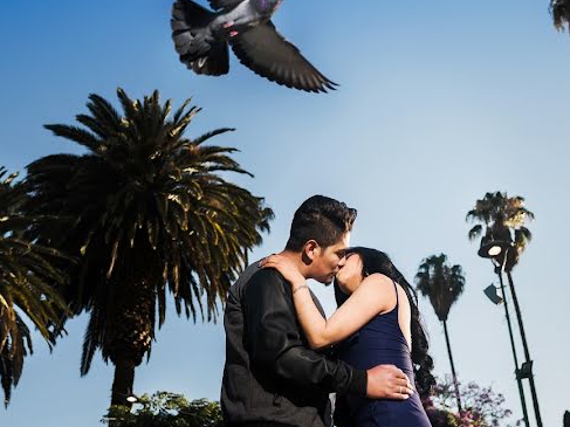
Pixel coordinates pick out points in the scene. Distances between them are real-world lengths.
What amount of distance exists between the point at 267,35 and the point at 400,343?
4.62m

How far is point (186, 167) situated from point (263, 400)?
18.4 meters

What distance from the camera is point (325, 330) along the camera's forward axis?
2.39m

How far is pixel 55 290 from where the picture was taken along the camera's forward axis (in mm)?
18990

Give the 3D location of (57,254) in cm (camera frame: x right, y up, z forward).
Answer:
(-613, -114, 1791)

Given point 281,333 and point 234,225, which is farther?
point 234,225

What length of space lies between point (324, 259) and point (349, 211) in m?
0.23

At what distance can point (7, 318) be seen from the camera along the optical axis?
56.7ft

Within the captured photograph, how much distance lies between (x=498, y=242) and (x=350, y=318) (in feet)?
43.5

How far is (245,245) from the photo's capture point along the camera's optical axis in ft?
71.6

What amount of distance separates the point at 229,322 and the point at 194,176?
18.0m

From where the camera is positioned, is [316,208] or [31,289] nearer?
[316,208]

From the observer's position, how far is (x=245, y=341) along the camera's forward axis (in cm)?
244

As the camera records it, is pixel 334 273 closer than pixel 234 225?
Yes

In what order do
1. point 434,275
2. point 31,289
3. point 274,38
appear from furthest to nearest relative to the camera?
point 434,275
point 31,289
point 274,38

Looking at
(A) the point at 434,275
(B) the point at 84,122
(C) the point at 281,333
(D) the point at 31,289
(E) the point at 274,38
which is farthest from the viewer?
(A) the point at 434,275

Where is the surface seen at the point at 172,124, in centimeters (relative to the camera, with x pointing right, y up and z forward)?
(-354, 281, 2092)

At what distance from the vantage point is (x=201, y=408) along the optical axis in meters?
21.7

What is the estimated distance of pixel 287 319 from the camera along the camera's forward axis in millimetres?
2336

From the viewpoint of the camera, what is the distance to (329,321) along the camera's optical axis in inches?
95.8

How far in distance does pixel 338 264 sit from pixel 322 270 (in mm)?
78

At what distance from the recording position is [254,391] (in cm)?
232

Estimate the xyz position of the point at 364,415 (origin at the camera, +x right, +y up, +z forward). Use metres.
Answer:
(0.31, -0.78, 2.41)
